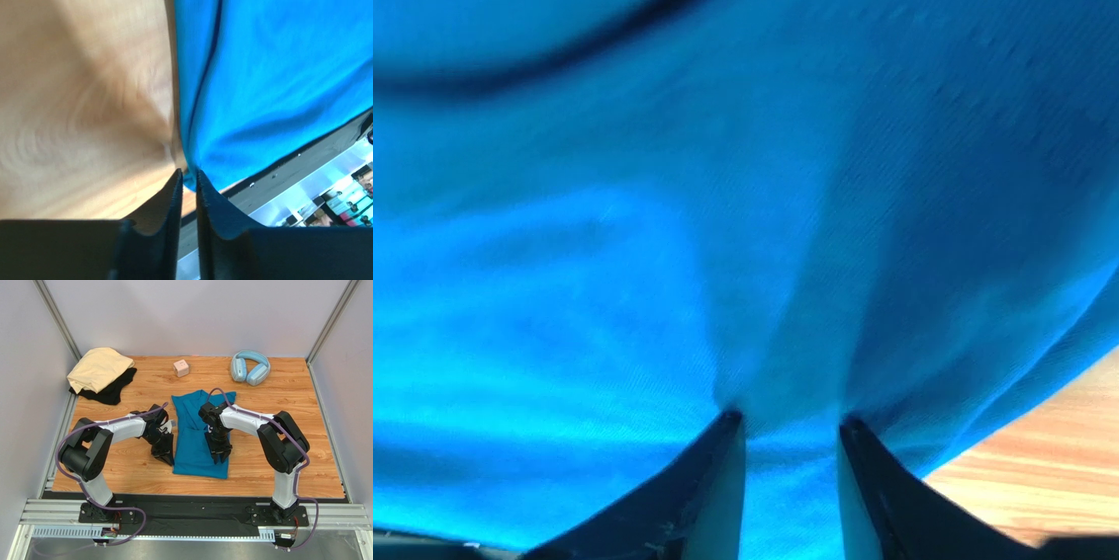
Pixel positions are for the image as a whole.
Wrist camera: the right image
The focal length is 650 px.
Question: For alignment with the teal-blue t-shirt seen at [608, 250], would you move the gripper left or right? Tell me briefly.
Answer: Confirmed: left.

